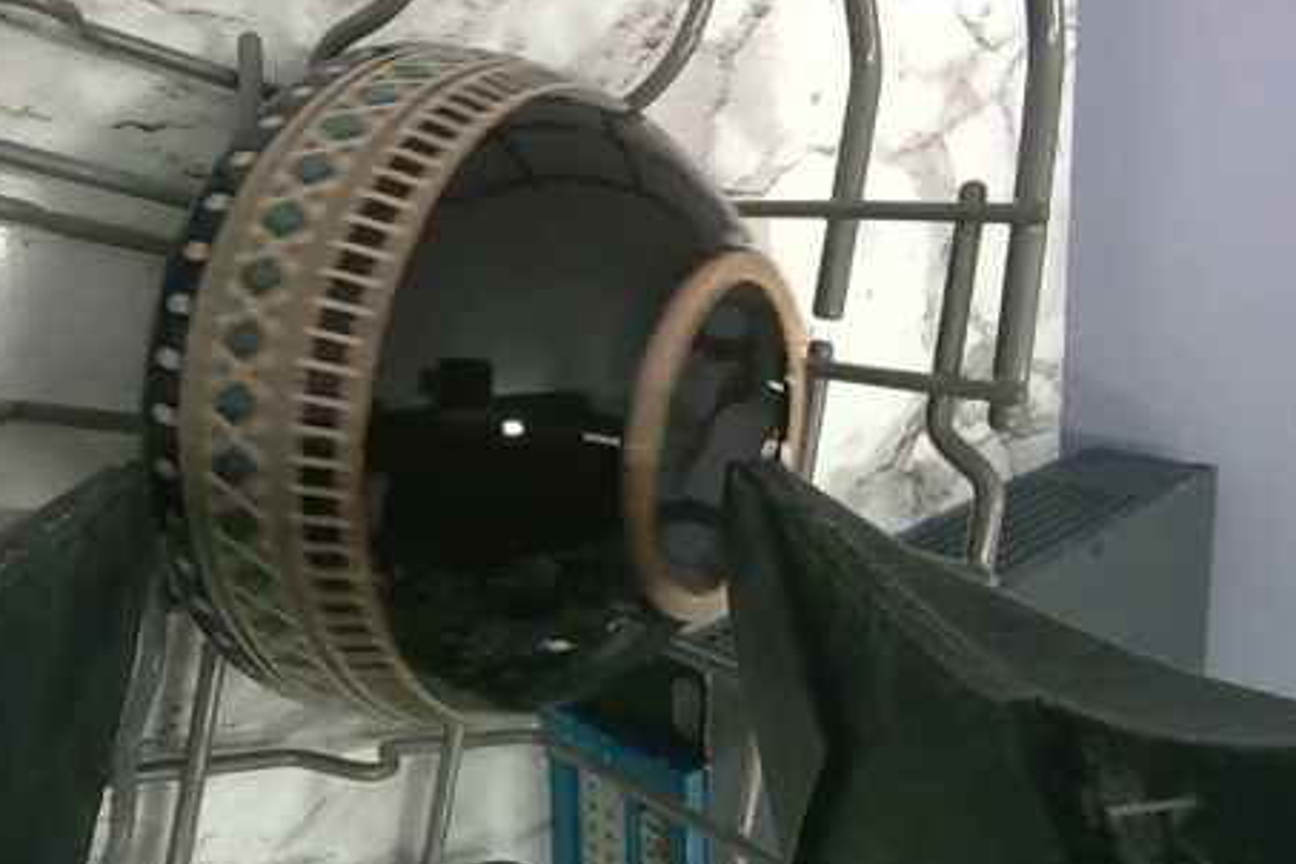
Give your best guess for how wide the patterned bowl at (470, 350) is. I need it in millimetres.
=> 74 millimetres
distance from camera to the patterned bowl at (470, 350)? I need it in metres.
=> 0.127 metres
